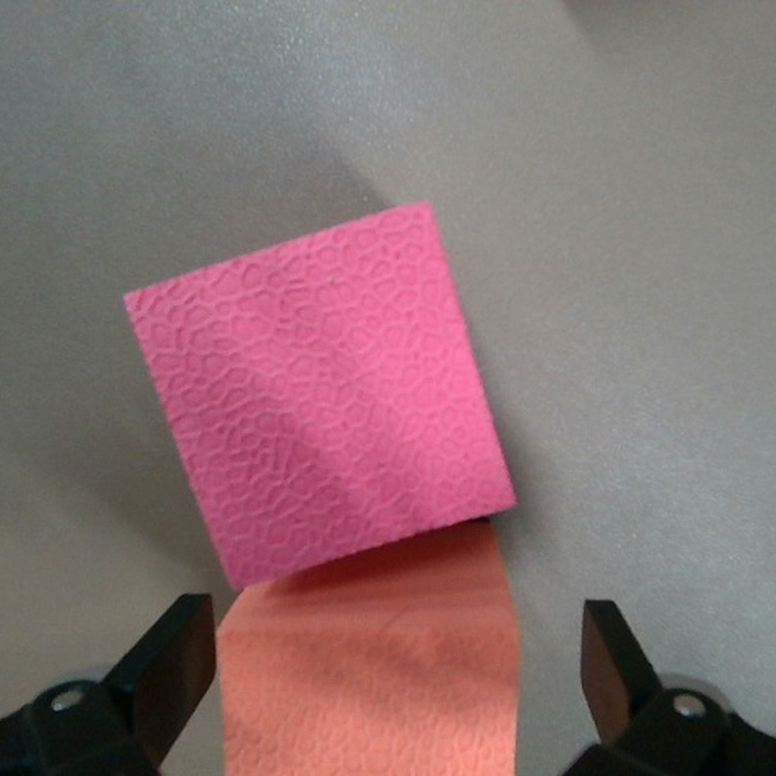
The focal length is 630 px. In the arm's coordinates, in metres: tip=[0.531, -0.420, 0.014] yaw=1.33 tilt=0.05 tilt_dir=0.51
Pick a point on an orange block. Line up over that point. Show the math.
Orange block: pixel (369, 681)
Going straight down, the gripper lands at: (399, 631)
Offset right in the picture: about -0.005 m
Offset up in the picture: about 0.012 m (measured parallel to the ground, though from here the point appears below the landing spot)
Picture right, in the arm's axes = (cos(yaw), sin(yaw)) = (cos(1.33), sin(1.33)) = (0.238, 0.971)
Picture up, in the arm's axes = (-sin(yaw), cos(yaw)) = (-0.971, 0.238)
Move = offset right * picture right + offset up * picture up = -0.005 * (0.238, 0.971) + 0.012 * (-0.971, 0.238) = (-0.013, -0.002) m
Goal = tip + move = (0.531, -0.420) + (-0.013, -0.002) = (0.518, -0.422) m
Distance to move = sqrt((-0.013)^2 + (-0.002)^2) = 0.013 m
Lined up before moving (within 0.02 m)? 0.013 < 0.02, so yes
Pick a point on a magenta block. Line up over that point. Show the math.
Magenta block: pixel (316, 413)
Going straight down, the gripper lands at: (399, 631)
Offset right in the picture: about -0.013 m
Offset up in the picture: about 0.065 m
Picture right, in the arm's axes = (cos(yaw), sin(yaw)) = (cos(1.33), sin(1.33)) = (0.238, 0.971)
Picture up, in the arm's axes = (-sin(yaw), cos(yaw)) = (-0.971, 0.238)
Move = offset right * picture right + offset up * picture up = -0.013 * (0.238, 0.971) + 0.065 * (-0.971, 0.238) = (-0.066, 0.003) m
Goal = tip + move = (0.531, -0.420) + (-0.066, 0.003) = (0.465, -0.417) m
Distance to move = sqrt((-0.066)^2 + 0.003^2) = 0.066 m
Lined up before moving (within 0.02 m)? 0.066 >= 0.02, so no
